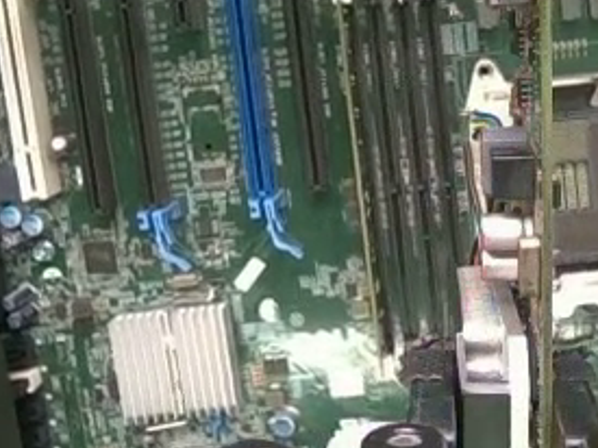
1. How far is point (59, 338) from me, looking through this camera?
About 14.0 inches.
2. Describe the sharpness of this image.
The image is somewhat blurry and low in resolution, so fine details and small print are hard to make out.
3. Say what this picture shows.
A close view of a green computer motherboard with a blue expansion slot, several black slots, a white slot and a silver finned heatsink.
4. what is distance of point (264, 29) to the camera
About 12.5 inches.
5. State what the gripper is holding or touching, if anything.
No gripper is clearly visible
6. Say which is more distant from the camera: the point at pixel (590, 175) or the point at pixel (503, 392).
The point at pixel (590, 175).
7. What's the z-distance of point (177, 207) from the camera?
About 13.3 inches.
